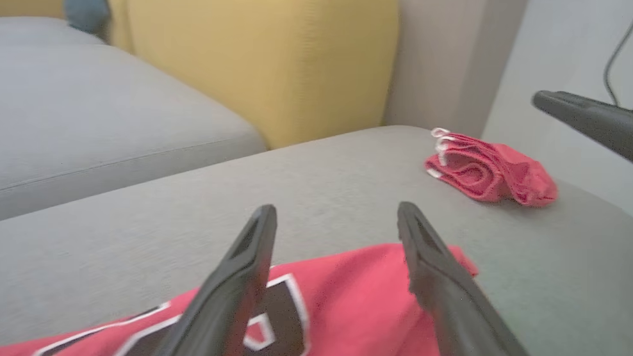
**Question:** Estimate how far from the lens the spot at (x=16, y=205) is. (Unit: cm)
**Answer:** 43.0 centimeters

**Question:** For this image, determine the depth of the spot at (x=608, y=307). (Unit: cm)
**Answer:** 26.4 centimeters

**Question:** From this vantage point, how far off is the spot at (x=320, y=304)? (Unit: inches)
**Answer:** 6.3 inches

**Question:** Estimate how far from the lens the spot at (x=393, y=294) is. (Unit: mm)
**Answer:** 162 millimeters

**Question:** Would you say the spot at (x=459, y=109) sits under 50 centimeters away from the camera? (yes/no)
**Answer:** no

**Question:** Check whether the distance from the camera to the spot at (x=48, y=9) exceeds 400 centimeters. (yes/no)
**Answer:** no

